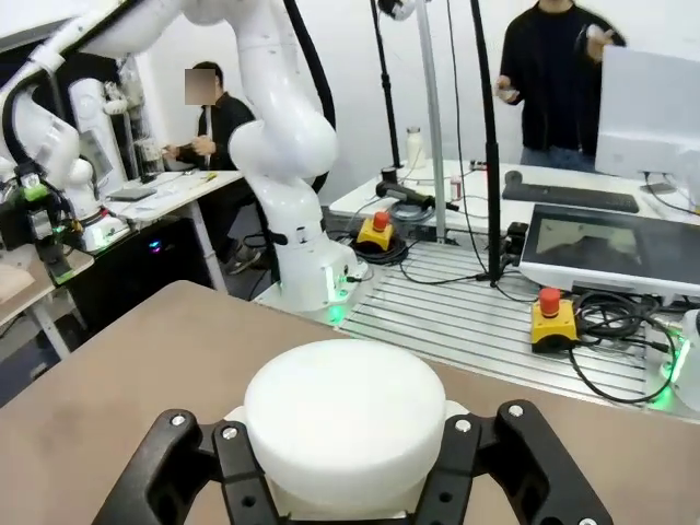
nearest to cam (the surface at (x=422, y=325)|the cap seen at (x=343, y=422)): the cap seen at (x=343, y=422)
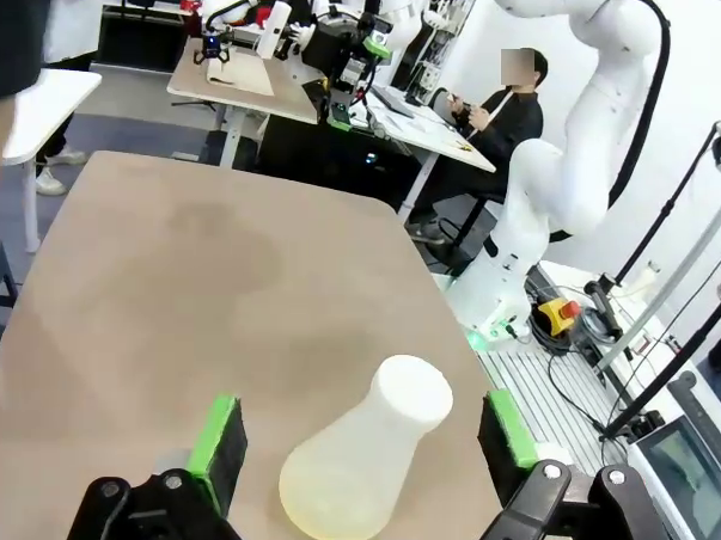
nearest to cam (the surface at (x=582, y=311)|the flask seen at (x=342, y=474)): the flask seen at (x=342, y=474)
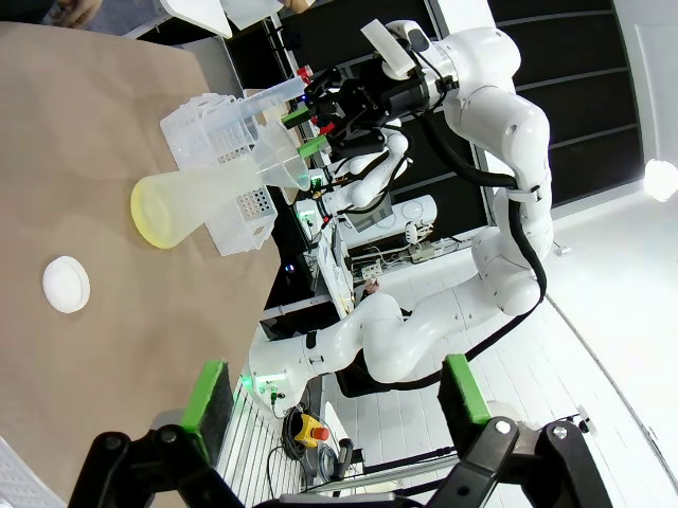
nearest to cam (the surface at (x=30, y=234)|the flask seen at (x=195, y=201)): the surface at (x=30, y=234)
